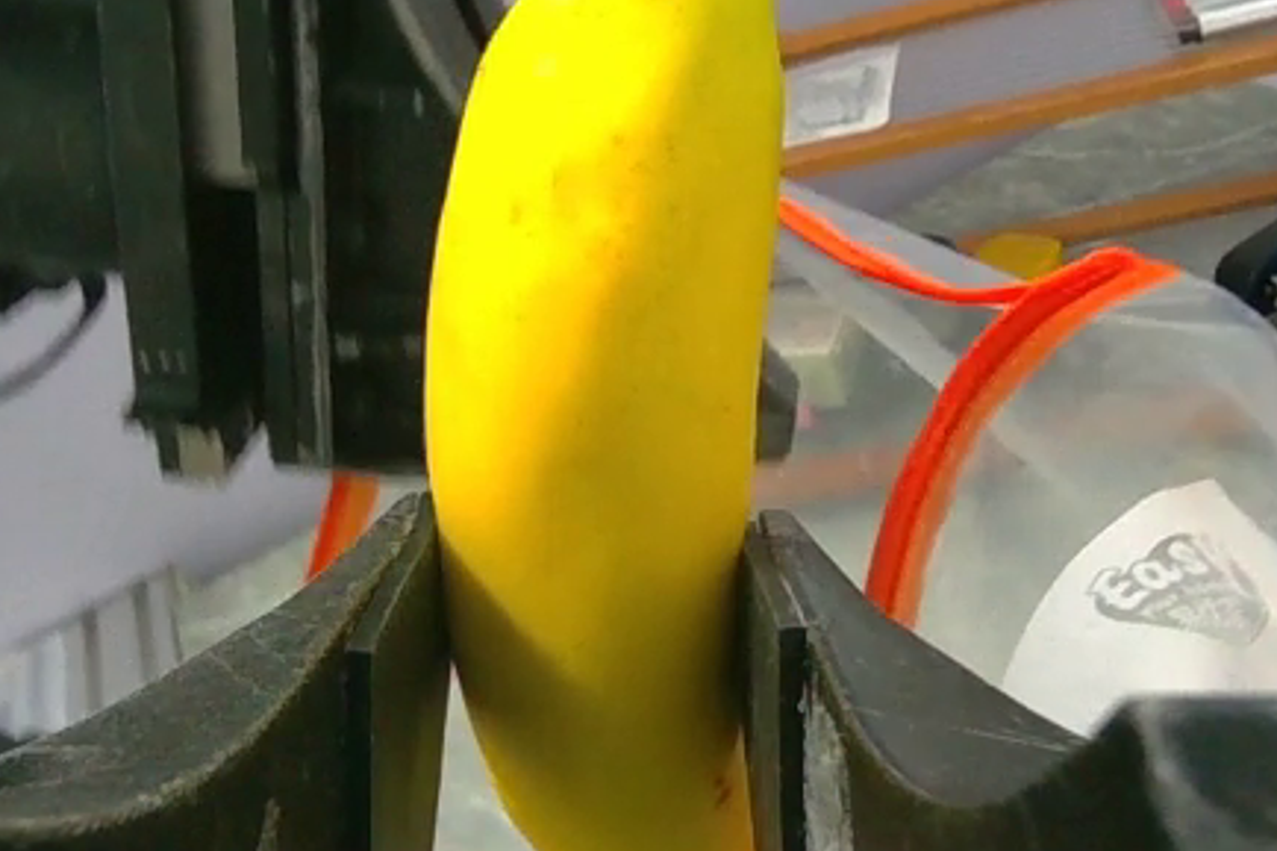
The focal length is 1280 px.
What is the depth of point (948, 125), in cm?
50.5
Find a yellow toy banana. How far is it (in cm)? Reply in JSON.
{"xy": [604, 237], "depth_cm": 11.1}
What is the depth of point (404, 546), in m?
0.129
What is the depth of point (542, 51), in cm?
11.3
